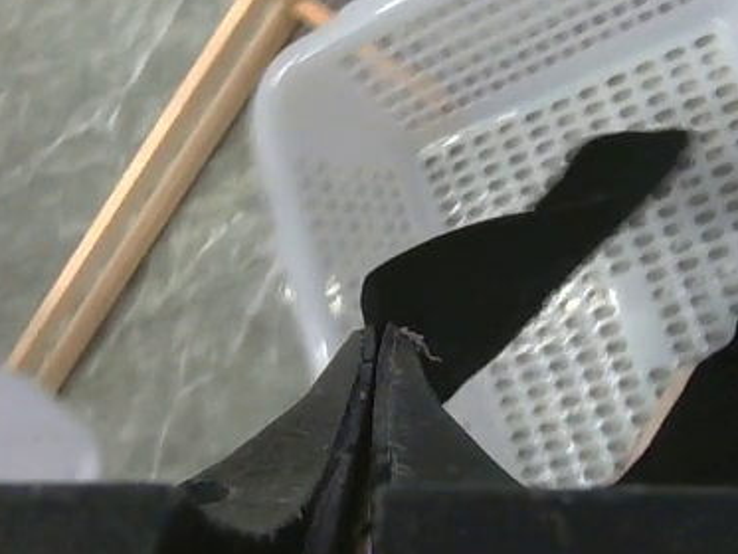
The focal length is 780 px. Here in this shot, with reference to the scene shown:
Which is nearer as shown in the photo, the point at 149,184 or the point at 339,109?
the point at 339,109

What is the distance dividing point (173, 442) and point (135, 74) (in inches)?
10.31

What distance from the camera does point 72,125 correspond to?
23.21 inches

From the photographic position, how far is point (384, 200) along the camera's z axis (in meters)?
0.427

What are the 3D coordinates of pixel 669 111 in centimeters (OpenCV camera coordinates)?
(15.6, -8.6, 39.3)

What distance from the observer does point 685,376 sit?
0.368 m

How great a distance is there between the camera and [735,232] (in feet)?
1.222

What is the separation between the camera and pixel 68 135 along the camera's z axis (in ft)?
1.939

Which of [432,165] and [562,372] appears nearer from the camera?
[562,372]

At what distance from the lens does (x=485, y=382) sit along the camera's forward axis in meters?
0.425

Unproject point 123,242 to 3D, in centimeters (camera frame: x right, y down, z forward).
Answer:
(-16.1, -2.3, 52.1)

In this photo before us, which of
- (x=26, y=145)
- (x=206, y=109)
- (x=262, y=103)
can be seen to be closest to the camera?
(x=262, y=103)

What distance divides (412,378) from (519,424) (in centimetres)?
31.5

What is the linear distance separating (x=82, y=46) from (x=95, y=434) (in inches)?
11.32

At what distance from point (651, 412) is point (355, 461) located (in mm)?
333

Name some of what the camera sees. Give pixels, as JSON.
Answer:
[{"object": "black sock", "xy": [521, 268]}]

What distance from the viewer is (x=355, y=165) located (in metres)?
0.414

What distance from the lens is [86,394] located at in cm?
56.4
